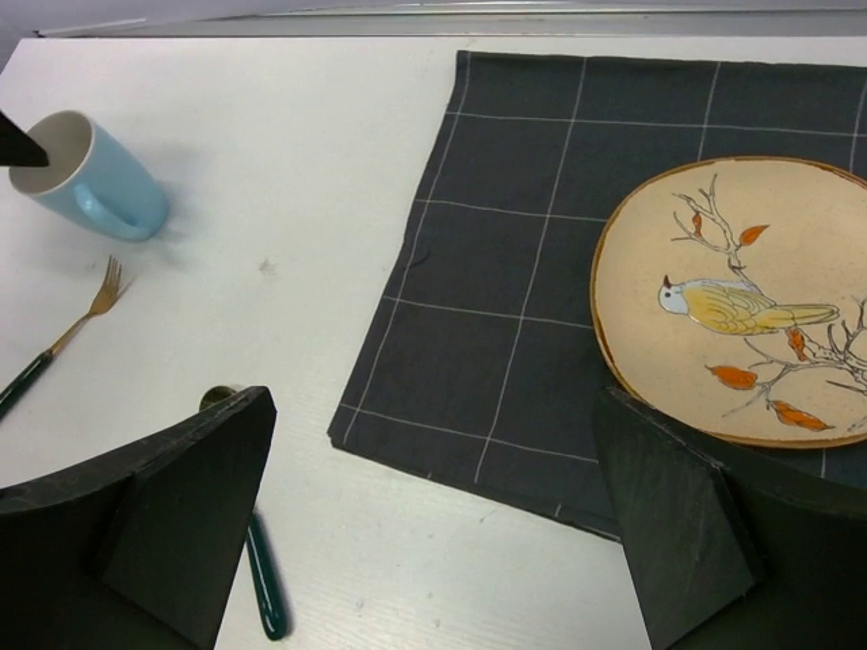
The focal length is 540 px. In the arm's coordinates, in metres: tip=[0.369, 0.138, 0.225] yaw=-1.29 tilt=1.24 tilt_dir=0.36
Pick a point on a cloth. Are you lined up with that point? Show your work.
Cloth: at (480, 371)
Spot straight below the gripper: (512, 474)
Error right in the image ≈ -0.018 m
Error up in the image ≈ 0.070 m
Image right, in the arm's axes = (cos(yaw), sin(yaw)) = (cos(-1.29), sin(-1.29)) = (0.277, -0.961)
Image up, in the arm's axes = (-sin(yaw), cos(yaw)) = (0.961, 0.277)
Move = error right · image right + error up · image up = -0.018 · (0.277, -0.961) + 0.070 · (0.961, 0.277) = (0.062, 0.037) m
New position = tip + move = (0.369, 0.138) + (0.062, 0.037) = (0.431, 0.175) m
Distance to move = √(0.062² + 0.037²) = 0.072 m
Lined up (within 0.02 m)? 0.072 ≥ 0.02, so no
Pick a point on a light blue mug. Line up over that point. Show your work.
Light blue mug: at (91, 183)
Spot straight below the gripper: (512, 474)
Error right in the image ≈ -0.308 m
Error up in the image ≈ 0.220 m
Image right, in the arm's axes = (cos(yaw), sin(yaw)) = (cos(-1.29), sin(-1.29)) = (0.277, -0.961)
Image up, in the arm's axes = (-sin(yaw), cos(yaw)) = (0.961, 0.277)
Move = error right · image right + error up · image up = -0.308 · (0.277, -0.961) + 0.220 · (0.961, 0.277) = (0.126, 0.357) m
New position = tip + move = (0.369, 0.138) + (0.126, 0.357) = (0.495, 0.495) m
Distance to move = √(0.126² + 0.357²) = 0.379 m
Lined up before moving (within 0.02 m)? 0.379 ≥ 0.02, so no
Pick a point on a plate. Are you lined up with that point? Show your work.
Plate: at (729, 278)
Spot straight below the gripper: (512, 474)
Error right in the image ≈ 0.150 m
Error up in the image ≈ 0.120 m
Image right, in the arm's axes = (cos(yaw), sin(yaw)) = (cos(-1.29), sin(-1.29)) = (0.277, -0.961)
Image up, in the arm's axes = (-sin(yaw), cos(yaw)) = (0.961, 0.277)
Move = error right · image right + error up · image up = 0.150 · (0.277, -0.961) + 0.120 · (0.961, 0.277) = (0.157, -0.111) m
New position = tip + move = (0.369, 0.138) + (0.157, -0.111) = (0.526, 0.027) m
Distance to move = √(0.157² + (-0.111)²) = 0.192 m
Lined up (within 0.02 m)? 0.192 ≥ 0.02, so no
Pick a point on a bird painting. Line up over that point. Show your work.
Bird painting: at (724, 305)
Spot straight below the gripper: (512, 474)
Error right in the image ≈ 0.144 m
Error up in the image ≈ 0.101 m
Image right, in the arm's axes = (cos(yaw), sin(yaw)) = (cos(-1.29), sin(-1.29)) = (0.277, -0.961)
Image up, in the arm's axes = (-sin(yaw), cos(yaw)) = (0.961, 0.277)
Move = error right · image right + error up · image up = 0.144 · (0.277, -0.961) + 0.101 · (0.961, 0.277) = (0.137, -0.110) m
New position = tip + move = (0.369, 0.138) + (0.137, -0.110) = (0.506, 0.028) m
Distance to move = √(0.137² + (-0.110)²) = 0.176 m
Lined up before moving (within 0.02 m)? 0.176 ≥ 0.02, so no
